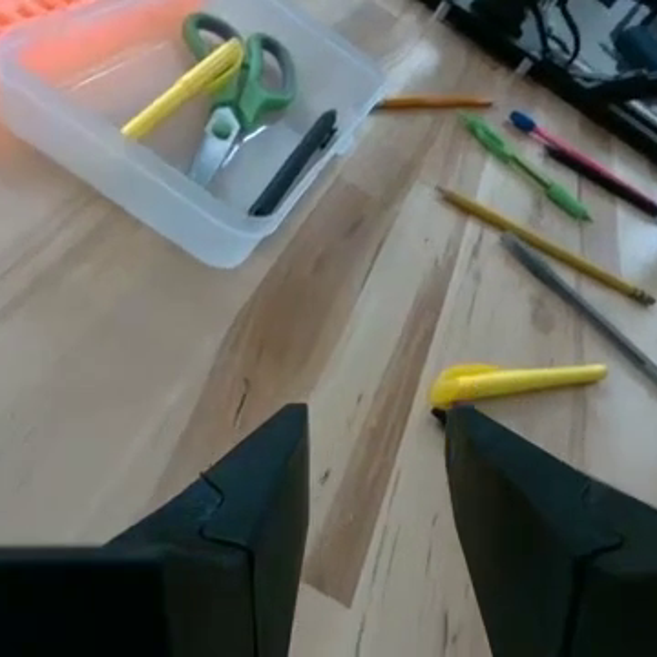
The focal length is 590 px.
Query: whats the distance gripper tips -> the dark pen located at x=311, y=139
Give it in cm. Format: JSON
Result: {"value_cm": 27.6}
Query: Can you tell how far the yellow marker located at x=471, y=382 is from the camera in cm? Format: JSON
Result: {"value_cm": 28.3}
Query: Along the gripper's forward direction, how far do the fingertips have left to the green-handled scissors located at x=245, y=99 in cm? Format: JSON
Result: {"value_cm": 26.6}
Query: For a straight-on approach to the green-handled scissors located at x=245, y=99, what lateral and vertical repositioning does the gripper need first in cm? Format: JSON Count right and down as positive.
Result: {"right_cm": -6.1, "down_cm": -6.6}
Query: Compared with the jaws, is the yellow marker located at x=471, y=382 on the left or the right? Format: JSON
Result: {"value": "right"}
